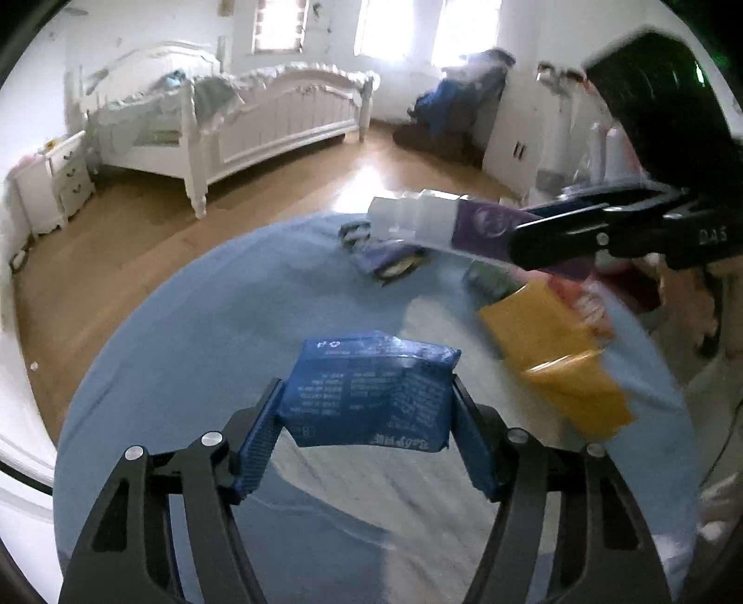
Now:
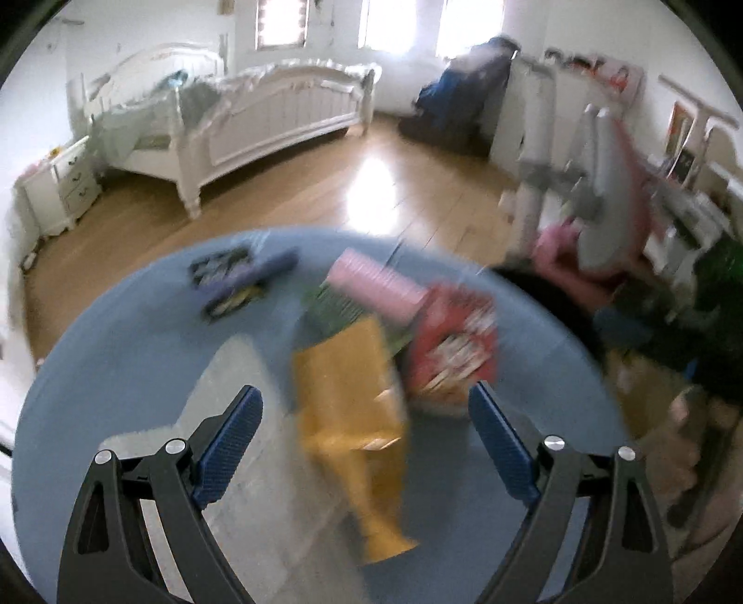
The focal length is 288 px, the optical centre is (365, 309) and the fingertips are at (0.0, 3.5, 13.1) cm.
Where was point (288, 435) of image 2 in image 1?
[503, 375]
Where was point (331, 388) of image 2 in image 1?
[529, 334]
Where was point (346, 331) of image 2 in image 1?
[519, 292]
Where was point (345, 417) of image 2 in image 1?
[553, 353]
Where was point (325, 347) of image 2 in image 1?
[506, 305]
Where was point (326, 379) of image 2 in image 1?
[520, 329]
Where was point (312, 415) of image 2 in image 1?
[521, 355]
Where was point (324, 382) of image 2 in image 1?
[520, 331]
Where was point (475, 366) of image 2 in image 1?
[600, 314]
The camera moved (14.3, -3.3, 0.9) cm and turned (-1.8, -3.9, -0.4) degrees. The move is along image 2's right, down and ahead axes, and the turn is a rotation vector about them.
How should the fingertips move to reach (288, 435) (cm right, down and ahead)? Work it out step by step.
In image 1: (503, 375)
Lens distortion: too large to triangulate
Depth ≈ 15.1 cm
Right of the camera ≈ -4.5 cm
Down from the camera ≈ 7.3 cm
Offset = (right, down, depth) − fingertips = (-4.5, 7.3, 15.1) − (0.0, 3.5, 13.1) = (-4.5, 3.8, 2.0) cm
Is that point where the fingertips would close? no
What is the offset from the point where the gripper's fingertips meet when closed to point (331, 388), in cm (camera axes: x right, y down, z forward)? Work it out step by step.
In image 1: (529, 334)
Lens distortion: too large to triangulate
Depth ≈ 15.7 cm
Right of the camera = (x − centre x) × depth ÷ focal length = (331 − 365) × 15.7 ÷ 288 = -1.9 cm
Down from the camera = (y − centre y) × depth ÷ focal length = (388 − 309) × 15.7 ÷ 288 = 4.3 cm
Offset = (right, down, depth) − fingertips = (-1.9, 4.3, 15.7) − (0.0, 3.5, 13.1) = (-1.9, 0.8, 2.6) cm
Is that point where the fingertips would close? no
